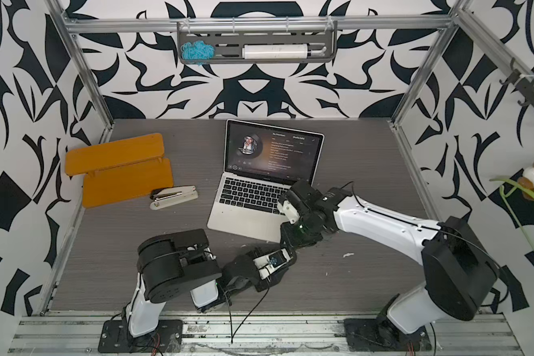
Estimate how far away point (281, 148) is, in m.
0.962
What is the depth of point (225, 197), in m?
0.993
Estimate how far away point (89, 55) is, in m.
1.034
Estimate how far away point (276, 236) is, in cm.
91.2
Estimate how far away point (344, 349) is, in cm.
73.3
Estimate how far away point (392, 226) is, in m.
0.518
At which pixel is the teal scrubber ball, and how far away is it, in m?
(198, 51), 0.920 m
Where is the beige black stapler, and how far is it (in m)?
(161, 197), 0.977 m
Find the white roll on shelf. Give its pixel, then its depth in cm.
(250, 51), 91.4 cm
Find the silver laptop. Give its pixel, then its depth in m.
(261, 162), 0.999 m
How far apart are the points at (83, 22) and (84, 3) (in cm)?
5.3
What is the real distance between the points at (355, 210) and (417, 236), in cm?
11.9
